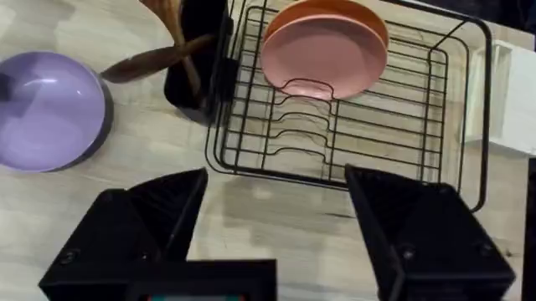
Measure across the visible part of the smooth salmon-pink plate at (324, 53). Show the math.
Real size ≈ 17.3 cm
Opposite edges: (260, 56), (386, 56)
Size in pixels = 386 − 260 = 126 px
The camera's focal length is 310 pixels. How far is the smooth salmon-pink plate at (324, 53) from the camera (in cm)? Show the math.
Depth = focal length × real size / size in pixels = 310 × 17.3 / 126 = 42.6 cm
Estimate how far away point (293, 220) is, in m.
0.486
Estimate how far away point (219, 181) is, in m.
0.478
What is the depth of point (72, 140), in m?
0.452
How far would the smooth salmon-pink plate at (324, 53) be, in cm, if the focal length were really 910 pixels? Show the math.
Depth = focal length × real size / size in pixels = 910 × 17.3 / 126 = 124.9 cm
